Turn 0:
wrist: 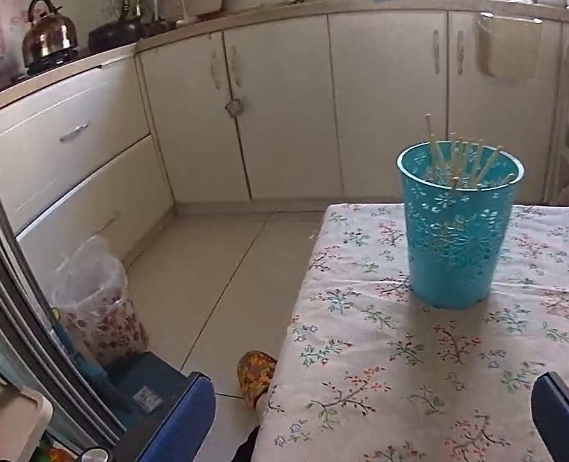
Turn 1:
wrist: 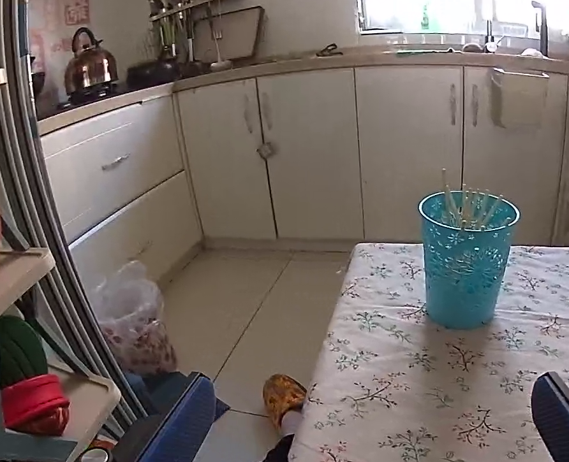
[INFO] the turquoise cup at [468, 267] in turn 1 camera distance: 43 cm
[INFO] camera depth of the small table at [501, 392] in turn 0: 30 cm
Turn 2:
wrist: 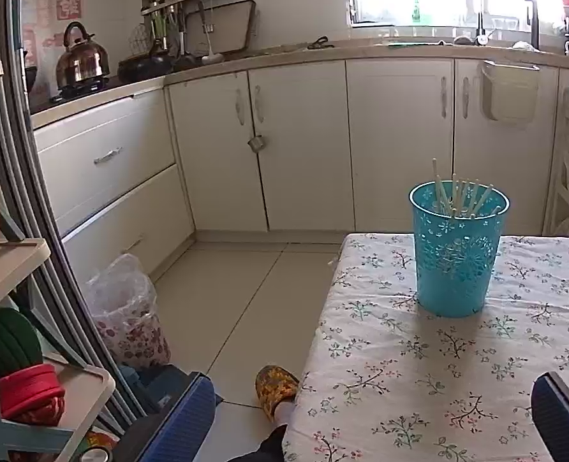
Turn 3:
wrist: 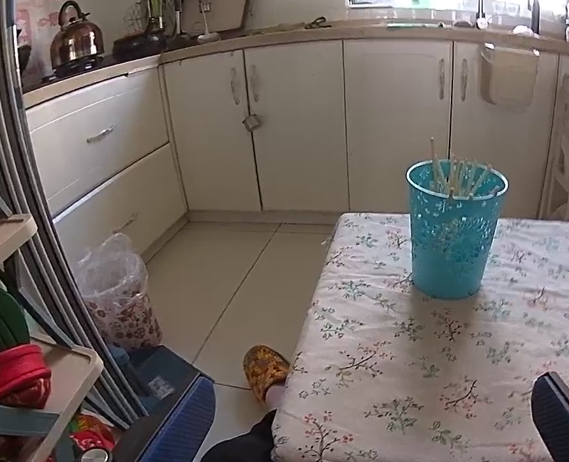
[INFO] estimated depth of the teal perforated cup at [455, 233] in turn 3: 43 cm
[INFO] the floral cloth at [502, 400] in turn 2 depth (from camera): 35 cm
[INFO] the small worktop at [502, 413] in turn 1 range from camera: 34 cm
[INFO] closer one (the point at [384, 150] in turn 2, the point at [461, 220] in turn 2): The point at [461, 220] in turn 2
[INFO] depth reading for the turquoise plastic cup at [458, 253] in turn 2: 44 cm
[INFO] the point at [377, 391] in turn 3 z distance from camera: 38 cm
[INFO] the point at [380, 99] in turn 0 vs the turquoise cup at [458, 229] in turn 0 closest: The turquoise cup at [458, 229] in turn 0
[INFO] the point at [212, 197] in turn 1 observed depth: 170 cm
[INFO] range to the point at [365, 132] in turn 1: 136 cm
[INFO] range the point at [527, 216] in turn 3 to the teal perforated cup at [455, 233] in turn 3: 112 cm
